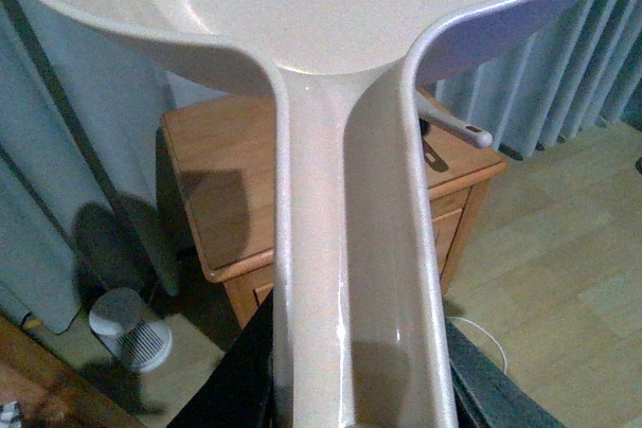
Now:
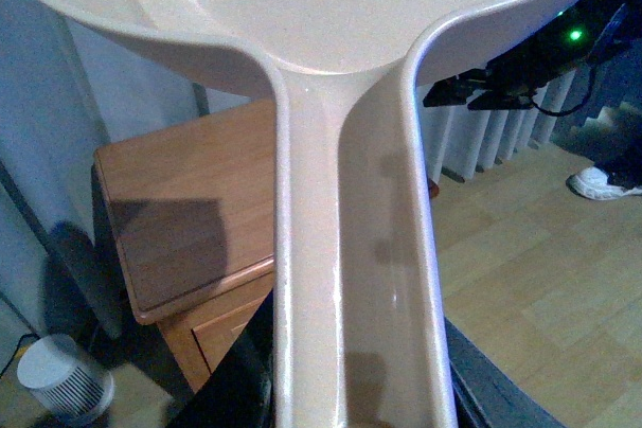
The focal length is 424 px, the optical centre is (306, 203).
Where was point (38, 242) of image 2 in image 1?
[105, 197]
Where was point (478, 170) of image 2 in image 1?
[538, 148]
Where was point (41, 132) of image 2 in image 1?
[114, 95]
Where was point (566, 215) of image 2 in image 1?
[633, 199]
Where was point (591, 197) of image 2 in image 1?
out of view
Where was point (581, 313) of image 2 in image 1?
out of view
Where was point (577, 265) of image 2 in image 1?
out of view
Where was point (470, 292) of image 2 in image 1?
[524, 273]
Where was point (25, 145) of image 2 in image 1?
[100, 107]
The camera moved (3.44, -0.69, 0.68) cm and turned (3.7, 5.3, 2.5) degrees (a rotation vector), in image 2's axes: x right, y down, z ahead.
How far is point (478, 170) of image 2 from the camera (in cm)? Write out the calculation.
Same point in image 1: (538, 148)
Lens distortion: small
Corrected for the turn = (538, 148) rotated by (-3.7, -5.3, -2.5) degrees = (486, 169)
Shift in x = 486 - 478 = 8 px, too small to triangulate
Estimated depth: about 144.7 cm
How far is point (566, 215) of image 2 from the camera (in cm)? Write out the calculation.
Same point in image 1: (633, 199)
Lens distortion: small
Corrected for the turn = (633, 199) rotated by (-3.7, -5.3, -2.5) degrees = (575, 213)
Shift in x = 575 - 566 = 9 px, too small to triangulate
Estimated depth: about 129.1 cm
